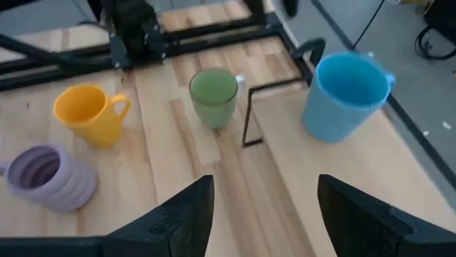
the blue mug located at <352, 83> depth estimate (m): 0.340
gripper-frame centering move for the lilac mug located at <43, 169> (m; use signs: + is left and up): (+0.339, -0.129)
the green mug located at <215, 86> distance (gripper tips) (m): 0.405
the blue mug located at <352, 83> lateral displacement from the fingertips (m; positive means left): -0.134
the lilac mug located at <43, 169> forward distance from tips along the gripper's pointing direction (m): 0.265
